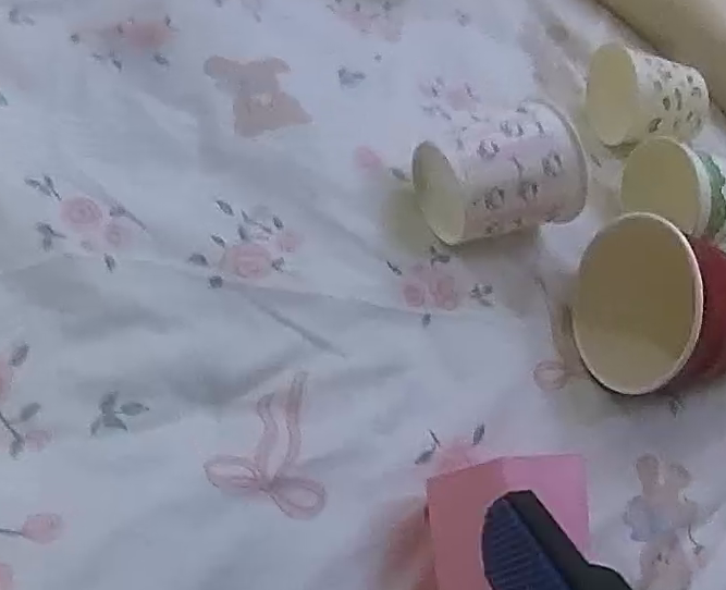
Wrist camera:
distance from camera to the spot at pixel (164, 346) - 10.3 in
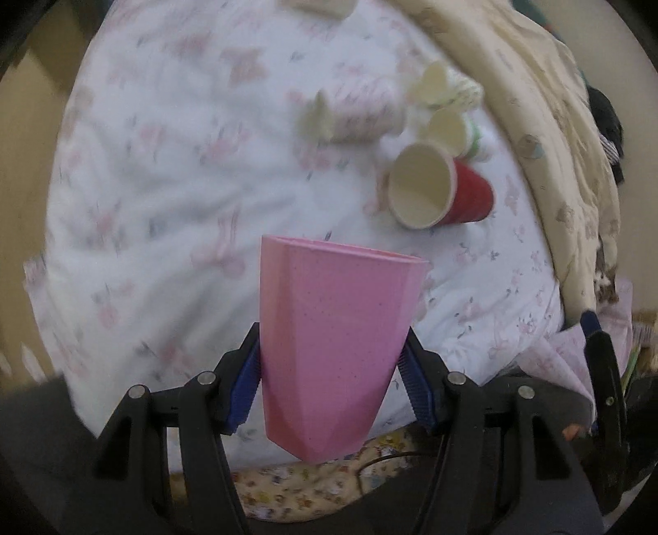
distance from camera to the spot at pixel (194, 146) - 7.2 in
